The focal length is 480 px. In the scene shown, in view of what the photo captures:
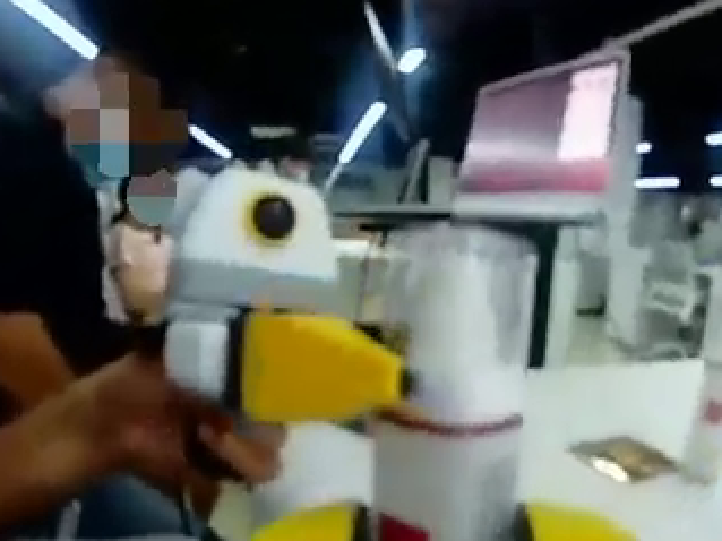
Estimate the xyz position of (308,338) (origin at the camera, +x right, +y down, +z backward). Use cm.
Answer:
(-1.2, 1.5, -10.8)

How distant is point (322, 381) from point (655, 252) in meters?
3.59

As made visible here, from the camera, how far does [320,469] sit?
277mm

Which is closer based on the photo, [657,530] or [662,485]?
[657,530]

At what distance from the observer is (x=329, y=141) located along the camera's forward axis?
590.0 centimetres

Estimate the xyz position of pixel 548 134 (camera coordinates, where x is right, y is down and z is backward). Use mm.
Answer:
(280, -213, -663)

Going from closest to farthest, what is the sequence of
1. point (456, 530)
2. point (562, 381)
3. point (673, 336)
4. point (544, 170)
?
point (456, 530) < point (562, 381) < point (544, 170) < point (673, 336)

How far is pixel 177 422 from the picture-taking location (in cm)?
20.9

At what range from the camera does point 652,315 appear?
3.00 m

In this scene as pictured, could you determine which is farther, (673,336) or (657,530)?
(673,336)

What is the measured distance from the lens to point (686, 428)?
306 millimetres

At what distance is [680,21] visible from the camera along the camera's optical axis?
8.683 ft

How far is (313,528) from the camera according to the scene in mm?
95

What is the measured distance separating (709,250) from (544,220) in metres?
4.96

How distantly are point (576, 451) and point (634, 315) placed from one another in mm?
3463

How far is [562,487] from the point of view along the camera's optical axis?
24.5 cm

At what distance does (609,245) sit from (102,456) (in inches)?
165.93

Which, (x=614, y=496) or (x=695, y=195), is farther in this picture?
(x=695, y=195)

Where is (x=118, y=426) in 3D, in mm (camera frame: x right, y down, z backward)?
(-133, 79, -221)

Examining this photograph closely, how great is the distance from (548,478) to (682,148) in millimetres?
5614

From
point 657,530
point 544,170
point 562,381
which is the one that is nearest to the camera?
point 657,530

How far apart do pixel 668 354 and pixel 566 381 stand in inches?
124.62

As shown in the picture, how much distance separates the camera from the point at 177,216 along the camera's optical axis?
0.680ft
